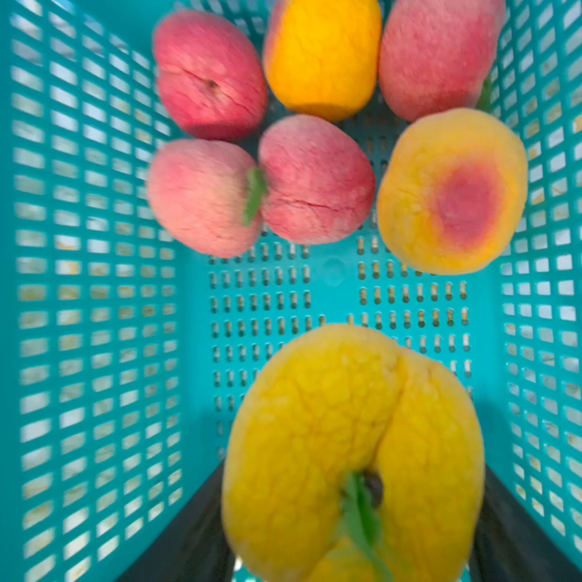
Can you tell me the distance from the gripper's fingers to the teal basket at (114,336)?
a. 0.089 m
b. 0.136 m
b.
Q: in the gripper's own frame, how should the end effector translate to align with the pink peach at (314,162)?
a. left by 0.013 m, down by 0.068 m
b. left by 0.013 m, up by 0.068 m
b.
